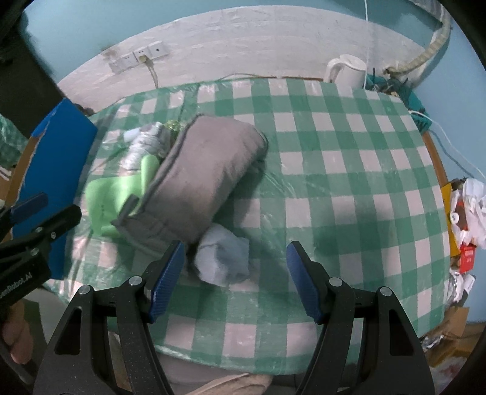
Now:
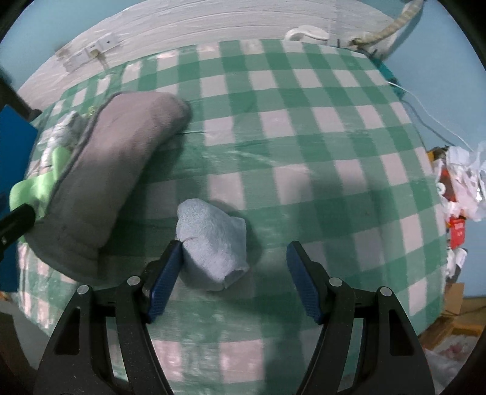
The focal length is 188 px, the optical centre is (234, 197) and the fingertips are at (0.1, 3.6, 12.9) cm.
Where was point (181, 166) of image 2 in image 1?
[263, 187]
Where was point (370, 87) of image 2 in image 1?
[403, 133]
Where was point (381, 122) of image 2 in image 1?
[408, 164]
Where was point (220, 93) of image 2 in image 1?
[291, 129]
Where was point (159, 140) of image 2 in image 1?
[249, 164]
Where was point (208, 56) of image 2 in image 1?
[277, 92]
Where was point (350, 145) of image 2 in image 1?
[384, 182]
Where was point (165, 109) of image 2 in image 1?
[252, 138]
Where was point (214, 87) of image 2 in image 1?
[285, 123]
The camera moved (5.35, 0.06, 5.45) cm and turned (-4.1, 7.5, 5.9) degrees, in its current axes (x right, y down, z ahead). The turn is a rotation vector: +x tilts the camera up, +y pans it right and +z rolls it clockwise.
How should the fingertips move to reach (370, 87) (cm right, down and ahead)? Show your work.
Match in image 1: (403, 133)
Lens distortion: too large to triangulate
Depth by eye: about 17.5 cm
Right of the camera: about 18.9 cm
Down from the camera: about -15.1 cm
From the fingertips = (right, down, depth) - fingertips = (18.9, -15.1, 17.5) - (0.1, 3.6, 12.9) = (18.8, -18.7, 4.6) cm
If I closed now, would that point be between the fingertips? no
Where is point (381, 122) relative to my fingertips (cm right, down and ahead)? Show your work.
Match in image 1: (408, 164)
Lens distortion: too large to triangulate
Depth by eye: about 16.1 cm
Right of the camera: about 17.7 cm
Down from the camera: about -8.9 cm
From the fingertips = (right, down, depth) - fingertips = (17.7, -8.9, 16.1) - (0.1, 3.6, 12.9) = (17.6, -12.5, 3.2) cm
If I closed now, would that point be between the fingertips? no
